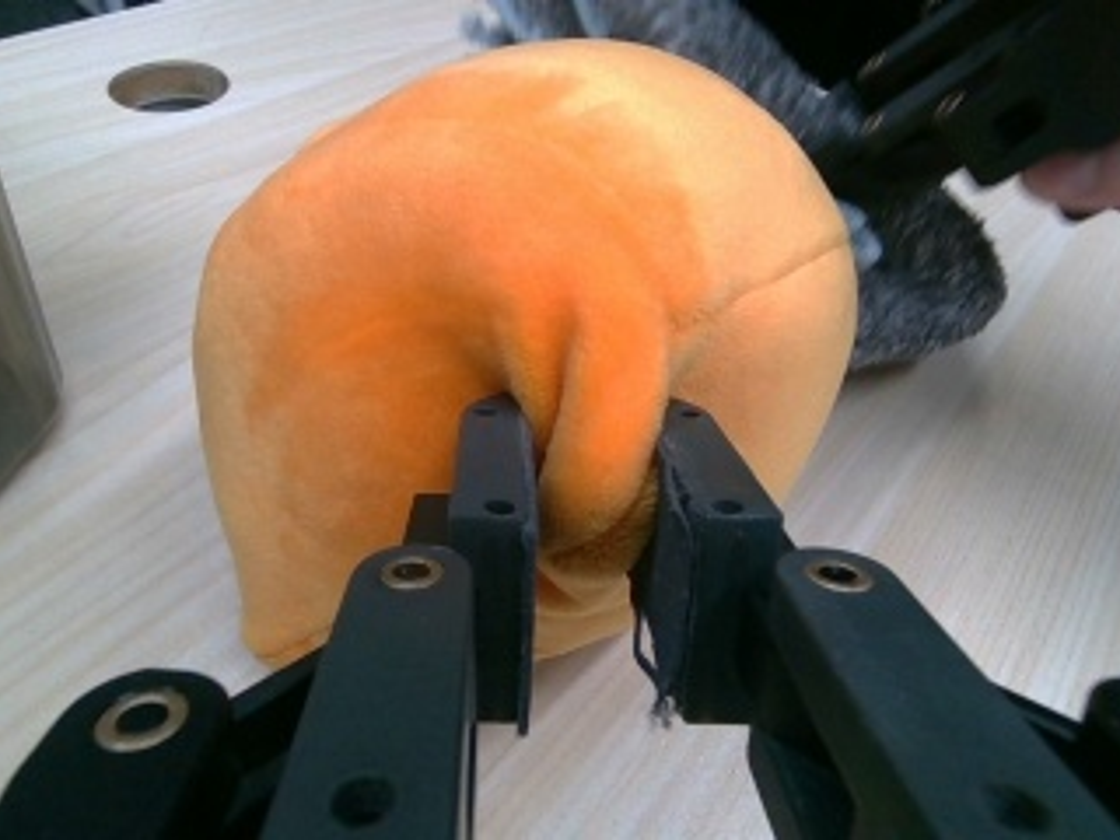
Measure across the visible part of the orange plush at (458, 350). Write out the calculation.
Real size: about 10.6 cm
Edge pixels: (196, 357), (847, 340)
Apparent size = sqrt((847 - 196)^2 + (357 - 340)^2) = 651 px
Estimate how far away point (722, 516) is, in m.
0.08
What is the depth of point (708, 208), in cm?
9.9
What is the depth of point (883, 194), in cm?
18.0
